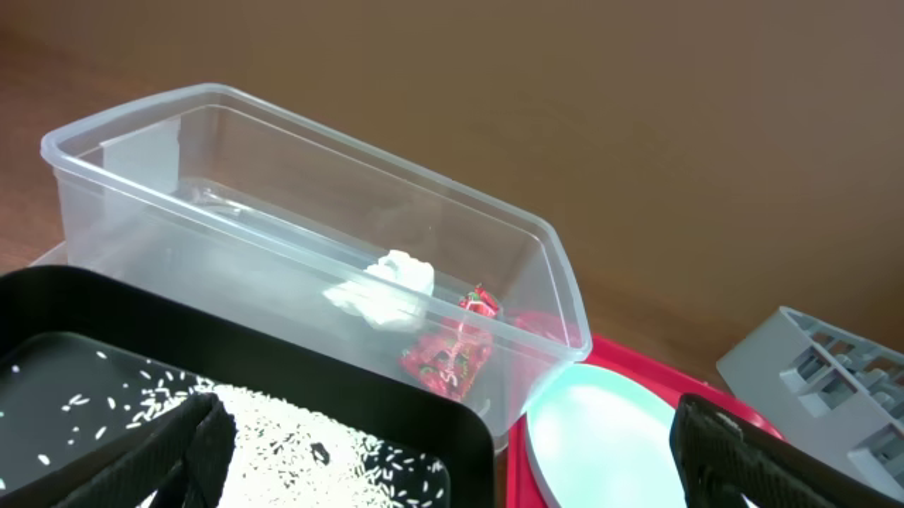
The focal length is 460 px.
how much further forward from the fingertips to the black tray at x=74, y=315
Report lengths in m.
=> roughly 0.142m
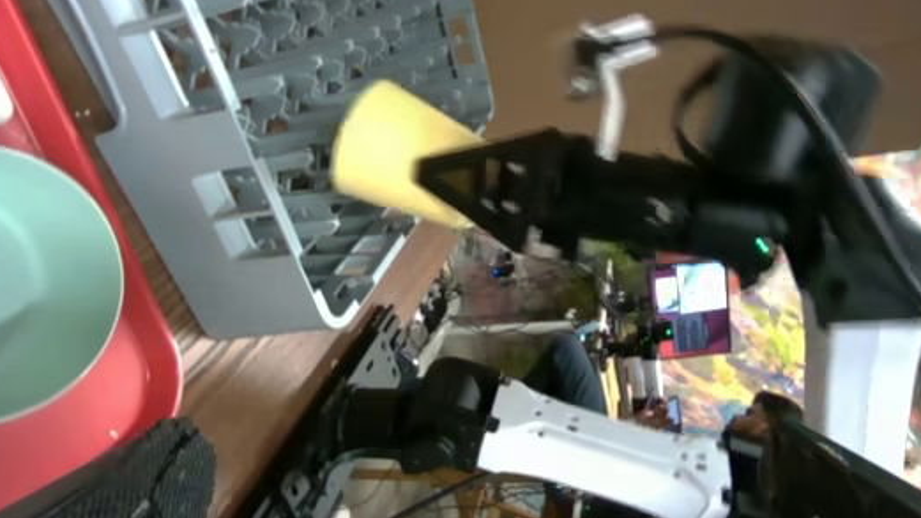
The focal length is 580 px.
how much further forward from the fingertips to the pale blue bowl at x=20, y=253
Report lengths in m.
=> roughly 0.180m
